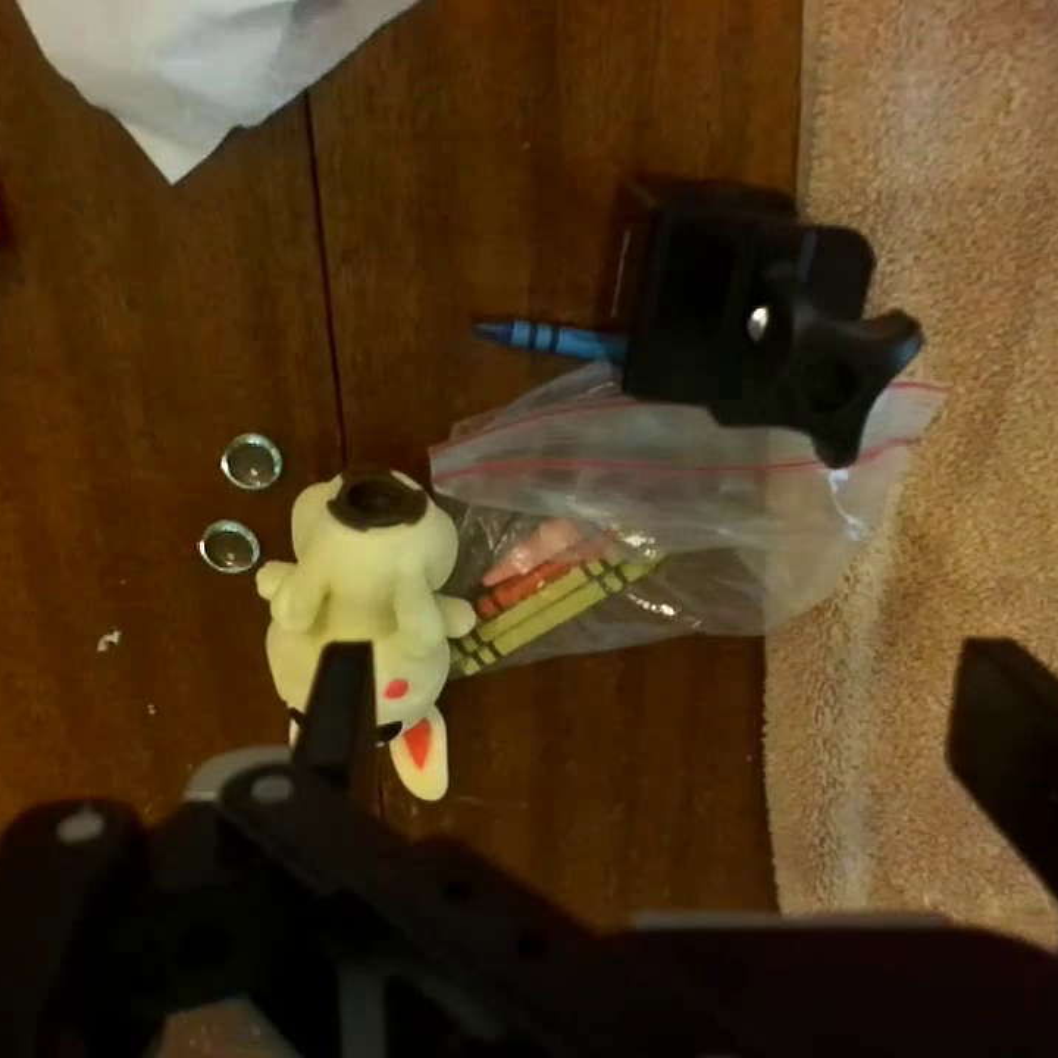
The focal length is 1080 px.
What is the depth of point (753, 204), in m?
0.302
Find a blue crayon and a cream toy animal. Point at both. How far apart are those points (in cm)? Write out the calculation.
Blue crayon: at (535, 335), depth ≈ 33.1 cm
Cream toy animal: at (372, 534), depth ≈ 30.9 cm
Offset in the image plane ≈ 7.8 cm
Depth offset = 33.1 - 30.9 = 2.2 cm
Straight-line distance = sqrt(offset in the image plane^2 + depth offset^2) = sqrt(7.8^2 + 2.2^2) = 8.1 cm
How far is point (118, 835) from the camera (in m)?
0.106
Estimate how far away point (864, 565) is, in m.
0.368
